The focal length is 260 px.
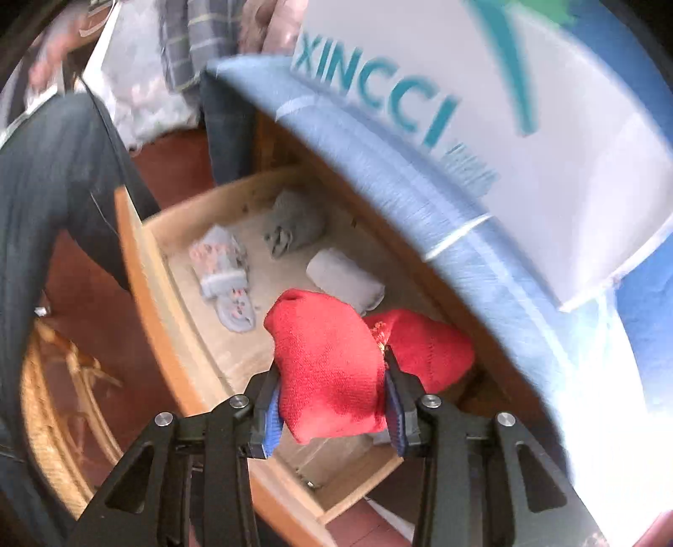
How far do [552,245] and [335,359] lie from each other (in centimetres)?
13.0

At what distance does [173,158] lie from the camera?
0.780 meters

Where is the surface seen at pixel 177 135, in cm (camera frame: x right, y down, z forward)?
(-68.2, -65.7, 83.8)

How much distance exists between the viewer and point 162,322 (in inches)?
6.64

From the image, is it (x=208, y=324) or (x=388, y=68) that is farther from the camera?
(x=208, y=324)

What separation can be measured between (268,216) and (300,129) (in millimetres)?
247

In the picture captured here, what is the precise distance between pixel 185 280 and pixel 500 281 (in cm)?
34.9

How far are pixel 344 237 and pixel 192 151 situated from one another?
2.798ft

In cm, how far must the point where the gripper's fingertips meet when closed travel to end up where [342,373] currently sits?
3.6

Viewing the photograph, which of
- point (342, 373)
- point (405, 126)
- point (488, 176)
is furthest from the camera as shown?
point (405, 126)

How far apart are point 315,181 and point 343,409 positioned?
0.390 meters

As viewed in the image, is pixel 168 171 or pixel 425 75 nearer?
pixel 425 75

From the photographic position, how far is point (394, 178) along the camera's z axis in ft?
0.467

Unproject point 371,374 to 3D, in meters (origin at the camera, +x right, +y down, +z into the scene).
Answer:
(0.014, 0.034, 0.095)

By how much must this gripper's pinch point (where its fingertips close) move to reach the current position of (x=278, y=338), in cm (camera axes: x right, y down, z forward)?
(-2.4, -1.5, -2.5)

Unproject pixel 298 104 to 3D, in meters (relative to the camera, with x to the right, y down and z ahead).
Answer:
(-0.028, -0.141, 0.164)

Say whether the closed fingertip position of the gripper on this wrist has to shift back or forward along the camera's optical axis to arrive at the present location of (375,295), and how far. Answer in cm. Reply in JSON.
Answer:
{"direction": "forward", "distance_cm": 18.2}

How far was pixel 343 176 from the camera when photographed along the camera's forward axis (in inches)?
5.65

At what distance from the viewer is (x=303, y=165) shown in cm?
36.7

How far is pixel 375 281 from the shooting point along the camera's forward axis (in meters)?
0.314

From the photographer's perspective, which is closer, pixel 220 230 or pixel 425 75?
pixel 425 75

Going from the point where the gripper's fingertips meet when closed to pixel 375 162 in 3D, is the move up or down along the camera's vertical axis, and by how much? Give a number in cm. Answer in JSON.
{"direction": "up", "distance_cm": 11.3}

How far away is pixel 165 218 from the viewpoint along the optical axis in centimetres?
26.3

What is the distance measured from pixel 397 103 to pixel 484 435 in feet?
0.605

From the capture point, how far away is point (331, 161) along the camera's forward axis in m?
0.146

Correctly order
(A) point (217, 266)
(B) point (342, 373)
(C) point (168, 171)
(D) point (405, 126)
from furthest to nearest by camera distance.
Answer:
(C) point (168, 171) > (A) point (217, 266) > (D) point (405, 126) > (B) point (342, 373)

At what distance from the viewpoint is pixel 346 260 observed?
1.058 feet
